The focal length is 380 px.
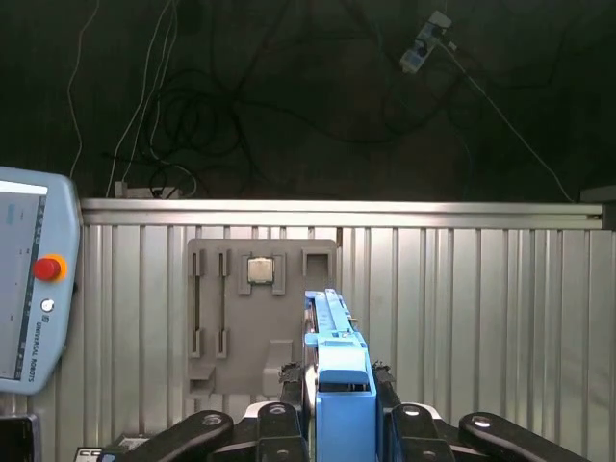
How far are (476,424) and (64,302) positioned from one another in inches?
21.36

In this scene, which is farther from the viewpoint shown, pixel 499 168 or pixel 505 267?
pixel 499 168

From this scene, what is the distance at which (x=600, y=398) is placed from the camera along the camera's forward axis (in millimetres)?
548

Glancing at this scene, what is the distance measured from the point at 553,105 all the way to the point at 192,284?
1.454m

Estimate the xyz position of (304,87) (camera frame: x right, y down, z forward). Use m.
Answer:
(-0.012, -0.530, 1.356)

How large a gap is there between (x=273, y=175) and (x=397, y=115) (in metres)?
0.495

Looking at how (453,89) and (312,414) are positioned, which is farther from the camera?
(453,89)

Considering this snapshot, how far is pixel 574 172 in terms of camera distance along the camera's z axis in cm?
137.6

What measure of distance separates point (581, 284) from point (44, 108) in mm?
1694

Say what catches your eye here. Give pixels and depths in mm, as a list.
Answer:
- ribbed aluminium tabletop (462, 289): 545 mm

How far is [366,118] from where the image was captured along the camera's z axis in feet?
4.470

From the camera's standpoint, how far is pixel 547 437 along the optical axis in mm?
547

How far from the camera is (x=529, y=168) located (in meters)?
1.377

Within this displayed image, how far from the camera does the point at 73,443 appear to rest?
53.7 cm

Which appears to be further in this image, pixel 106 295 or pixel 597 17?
pixel 597 17

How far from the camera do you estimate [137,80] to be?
137.6 centimetres

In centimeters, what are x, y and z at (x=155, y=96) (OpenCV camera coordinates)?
(-55.4, -50.5, 137.4)

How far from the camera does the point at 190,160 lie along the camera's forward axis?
1374mm
